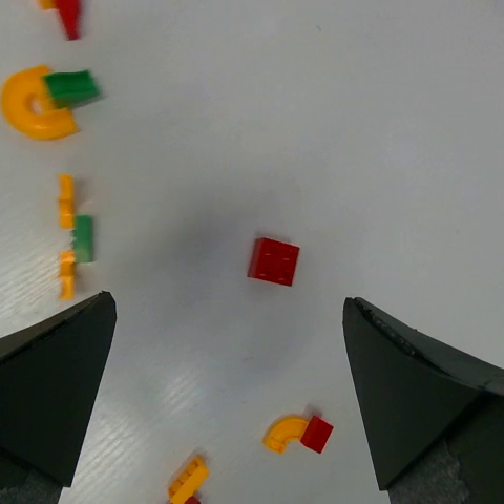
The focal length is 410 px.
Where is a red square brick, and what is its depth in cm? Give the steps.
Location: (274, 260)
Endpoints: (251, 256), (295, 266)
Size in pixels = √((295 - 251)² + (266 - 256)²) = 45 px
Actual size ≈ 3.5 cm
Distance = focal length · actual size / size in pixels = 410 · 3.5 / 45 = 31.9 cm
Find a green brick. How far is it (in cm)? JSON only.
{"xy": [71, 88], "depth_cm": 27.0}
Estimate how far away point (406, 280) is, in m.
0.369
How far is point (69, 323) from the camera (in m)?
0.114
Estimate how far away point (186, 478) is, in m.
0.295
